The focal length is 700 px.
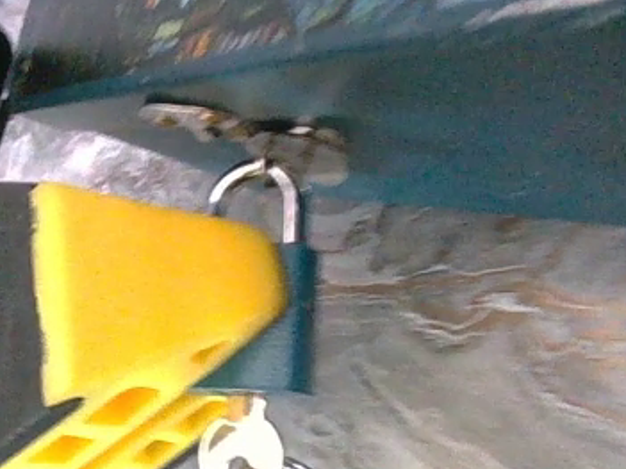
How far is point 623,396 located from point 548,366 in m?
0.01

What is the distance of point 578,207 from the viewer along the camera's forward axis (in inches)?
4.62

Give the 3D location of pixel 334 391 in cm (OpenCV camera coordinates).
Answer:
(0.5, 3.7, 16.3)

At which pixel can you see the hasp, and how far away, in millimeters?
(248,127), 114 millimeters

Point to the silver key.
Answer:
(234, 460)

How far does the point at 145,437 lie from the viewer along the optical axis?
11.6cm

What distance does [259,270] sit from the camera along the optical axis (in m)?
0.11

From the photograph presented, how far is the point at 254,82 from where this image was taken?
0.09 m

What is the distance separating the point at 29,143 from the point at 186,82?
1.154 ft

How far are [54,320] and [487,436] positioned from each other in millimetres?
82

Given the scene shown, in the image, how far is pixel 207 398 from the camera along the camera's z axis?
0.393 feet

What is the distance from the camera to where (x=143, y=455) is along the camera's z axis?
12.7cm

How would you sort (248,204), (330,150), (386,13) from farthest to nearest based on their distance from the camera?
(248,204) > (330,150) > (386,13)

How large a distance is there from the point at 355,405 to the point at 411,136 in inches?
3.07

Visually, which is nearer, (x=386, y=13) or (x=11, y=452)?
(x=386, y=13)

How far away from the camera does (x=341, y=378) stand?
0.531ft

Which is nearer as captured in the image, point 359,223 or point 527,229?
point 527,229

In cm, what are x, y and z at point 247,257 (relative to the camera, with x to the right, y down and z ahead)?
(-1.0, 0.4, 10.9)

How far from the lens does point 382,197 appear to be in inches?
6.24

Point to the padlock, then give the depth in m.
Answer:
(293,318), 0.111 m
